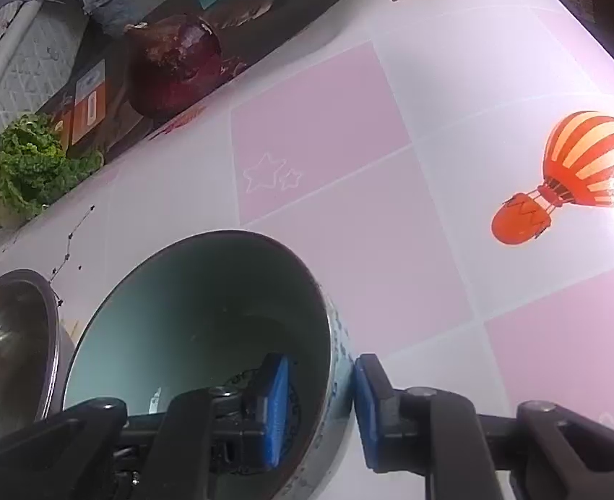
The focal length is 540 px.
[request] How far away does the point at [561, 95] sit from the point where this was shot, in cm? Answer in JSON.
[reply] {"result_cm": 23}
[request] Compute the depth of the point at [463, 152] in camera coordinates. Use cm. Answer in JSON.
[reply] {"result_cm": 23}
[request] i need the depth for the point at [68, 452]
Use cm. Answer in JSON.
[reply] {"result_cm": 7}
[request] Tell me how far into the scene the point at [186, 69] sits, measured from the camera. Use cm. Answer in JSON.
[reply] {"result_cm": 44}
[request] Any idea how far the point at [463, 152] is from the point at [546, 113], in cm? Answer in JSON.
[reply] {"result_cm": 4}
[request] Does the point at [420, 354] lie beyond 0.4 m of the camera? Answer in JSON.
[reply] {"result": false}
